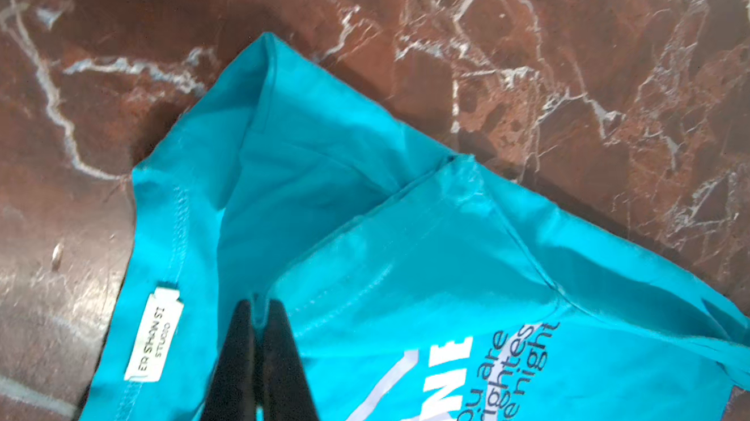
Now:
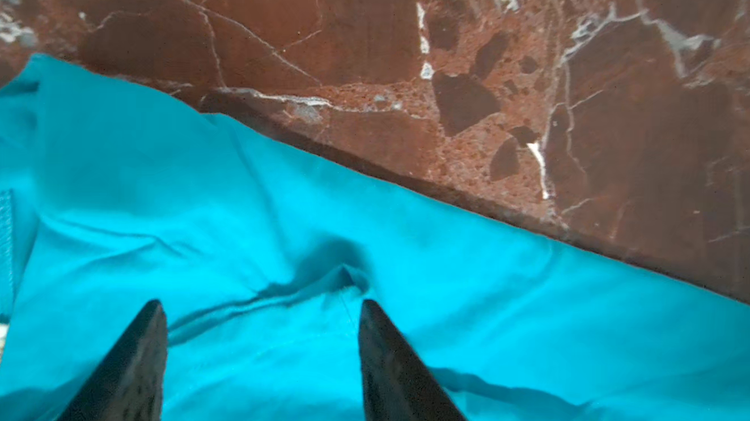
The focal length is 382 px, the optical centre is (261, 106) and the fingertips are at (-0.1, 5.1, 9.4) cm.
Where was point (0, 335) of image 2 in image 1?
[165, 295]
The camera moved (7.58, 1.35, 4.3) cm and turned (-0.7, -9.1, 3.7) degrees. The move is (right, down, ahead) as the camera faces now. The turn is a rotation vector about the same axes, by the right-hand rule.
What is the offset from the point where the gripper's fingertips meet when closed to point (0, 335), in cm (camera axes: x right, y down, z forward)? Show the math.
Match in image 1: (165, 295)
Lens distortion: small
Without the rotation = (165, 295) rotated by (0.7, 9.1, -3.7) degrees = (240, 288)
Disparity in x = 240 - 0 = 240 px
Pixels from centre = 240 - 261 = -21 px
Depth = (focal length · move right - pixels from centre · move ahead) / disparity = (382 · 7.58 - (-21) · 4.3) / 240 = (2895.56 - (-90.3)) / 240 = 2985.86 / 240 = 12.4 cm
Right of the camera ≈ -8.5 cm
Down from the camera ≈ 6.9 cm
From the fingertips = (right, down, depth) - fingertips = (-8.5, 6.9, 12.4) - (-0.1, 5.1, 9.4) = (-8.4, 1.8, 3.0) cm
Between the fingers? no
